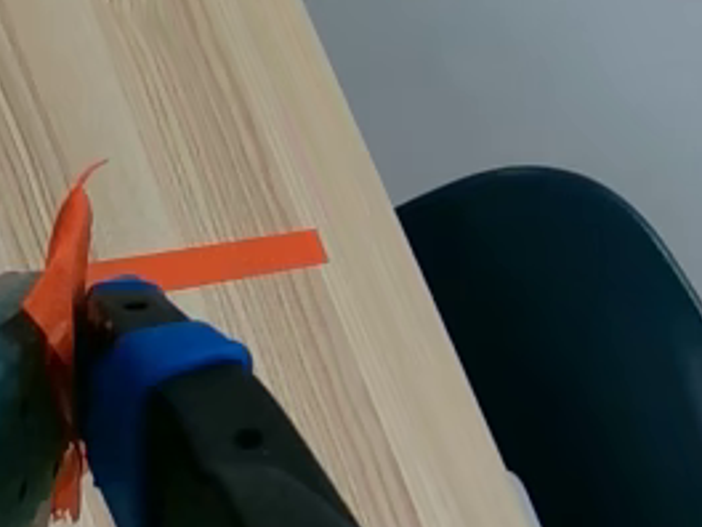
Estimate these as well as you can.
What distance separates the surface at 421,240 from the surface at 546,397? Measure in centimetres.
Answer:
approximately 11.4 centimetres
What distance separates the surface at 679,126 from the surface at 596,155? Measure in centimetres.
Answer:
approximately 9.4 centimetres
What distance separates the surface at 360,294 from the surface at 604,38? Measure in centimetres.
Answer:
approximately 66.2 centimetres
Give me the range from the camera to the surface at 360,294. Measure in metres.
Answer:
approximately 0.565 metres
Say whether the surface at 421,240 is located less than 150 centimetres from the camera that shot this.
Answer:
yes
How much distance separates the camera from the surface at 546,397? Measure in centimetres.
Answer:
approximately 60.9 centimetres
